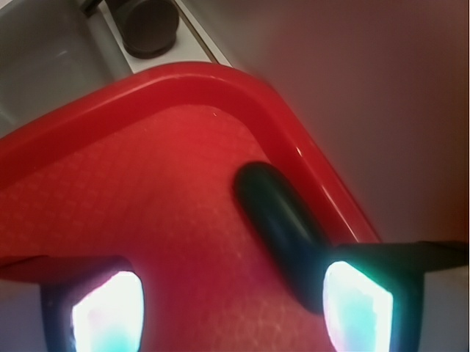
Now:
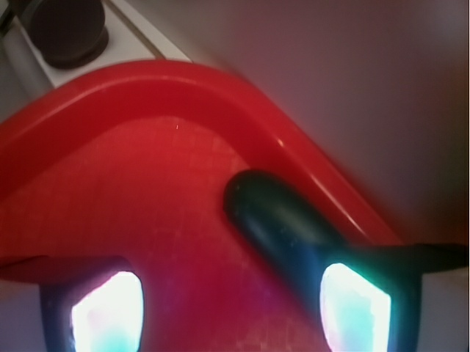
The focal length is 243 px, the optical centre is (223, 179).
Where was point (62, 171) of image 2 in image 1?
[130, 131]
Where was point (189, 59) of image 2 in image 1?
[231, 65]
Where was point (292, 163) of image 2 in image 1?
[293, 153]
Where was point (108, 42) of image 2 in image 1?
[174, 44]
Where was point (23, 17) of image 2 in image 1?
[118, 12]
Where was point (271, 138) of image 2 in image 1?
[281, 132]
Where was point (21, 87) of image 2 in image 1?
[106, 65]
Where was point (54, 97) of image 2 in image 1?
[135, 78]
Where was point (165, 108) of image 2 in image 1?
[209, 100]
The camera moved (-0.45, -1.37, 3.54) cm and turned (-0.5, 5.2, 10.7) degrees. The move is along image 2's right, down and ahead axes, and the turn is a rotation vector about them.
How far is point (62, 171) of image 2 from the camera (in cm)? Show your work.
Same point in image 1: (130, 131)
Lens distortion: too large to triangulate
Depth by eye ≈ 9.4 cm
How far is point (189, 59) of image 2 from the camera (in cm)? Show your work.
Same point in image 1: (231, 65)
Lens distortion: small
Corrected for the turn = (231, 65) rotated by (0.5, -5.2, -10.7) degrees = (187, 64)
Shift in y = 64 - 59 = 5 px, too small to triangulate
Depth by eye ≈ 11.9 cm
